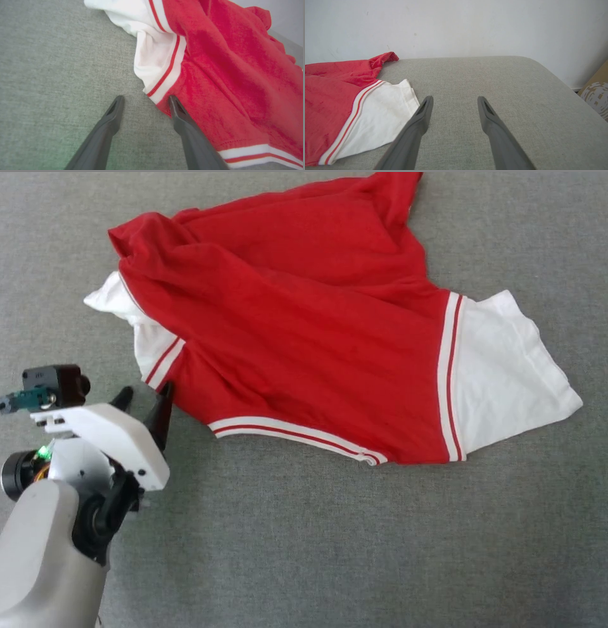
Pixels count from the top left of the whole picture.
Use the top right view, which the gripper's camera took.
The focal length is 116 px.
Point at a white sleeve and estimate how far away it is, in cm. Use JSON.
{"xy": [383, 122], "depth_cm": 18.3}
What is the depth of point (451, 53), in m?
0.506
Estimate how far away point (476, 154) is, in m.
0.162
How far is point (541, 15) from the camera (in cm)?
41.4
